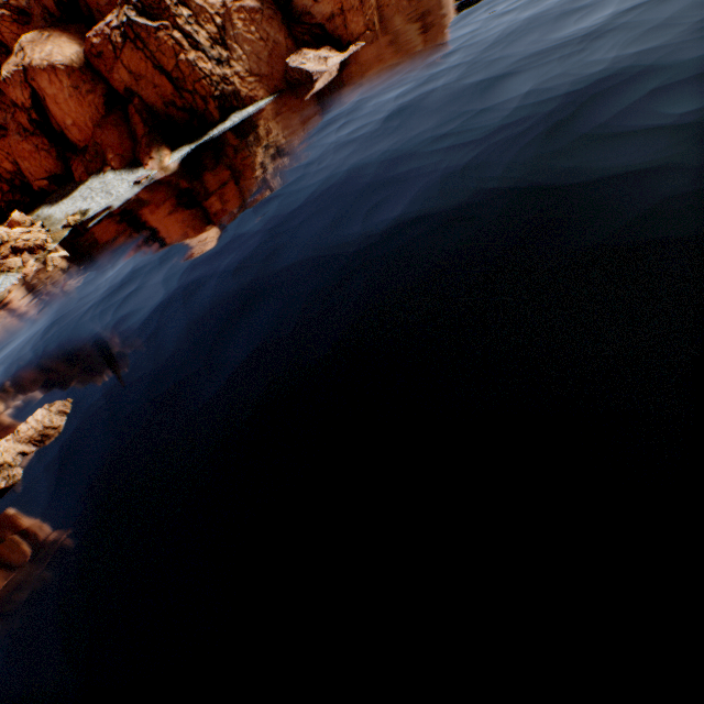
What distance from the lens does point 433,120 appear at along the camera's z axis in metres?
21.1

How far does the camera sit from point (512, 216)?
12703 millimetres

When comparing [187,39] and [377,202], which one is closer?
[377,202]

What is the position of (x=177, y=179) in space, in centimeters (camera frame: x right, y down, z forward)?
(-1887, -1863, 3809)

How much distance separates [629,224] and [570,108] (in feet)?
30.3

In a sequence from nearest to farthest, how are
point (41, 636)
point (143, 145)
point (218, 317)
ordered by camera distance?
point (41, 636) → point (218, 317) → point (143, 145)

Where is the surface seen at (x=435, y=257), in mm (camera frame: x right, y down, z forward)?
(3049, -3453, 12922)

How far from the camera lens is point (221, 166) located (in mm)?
34219

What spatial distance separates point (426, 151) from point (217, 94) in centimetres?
4223

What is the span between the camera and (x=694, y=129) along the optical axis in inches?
469

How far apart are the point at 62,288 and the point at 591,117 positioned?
37.2 m

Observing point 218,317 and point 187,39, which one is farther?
point 187,39

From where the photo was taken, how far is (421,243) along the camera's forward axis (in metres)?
13.8

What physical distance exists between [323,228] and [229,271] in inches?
221

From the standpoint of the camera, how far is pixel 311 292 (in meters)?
14.7

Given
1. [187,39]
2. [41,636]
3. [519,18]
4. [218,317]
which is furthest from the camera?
[187,39]

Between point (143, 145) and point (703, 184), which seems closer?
point (703, 184)

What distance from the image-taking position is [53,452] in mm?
14578

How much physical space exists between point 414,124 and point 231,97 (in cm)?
3807

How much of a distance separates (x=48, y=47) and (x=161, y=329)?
57788 mm

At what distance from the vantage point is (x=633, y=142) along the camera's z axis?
41.8 ft

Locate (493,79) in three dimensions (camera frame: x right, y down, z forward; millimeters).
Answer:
(8640, -16641, 21516)

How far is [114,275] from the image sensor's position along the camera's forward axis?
25.9 m
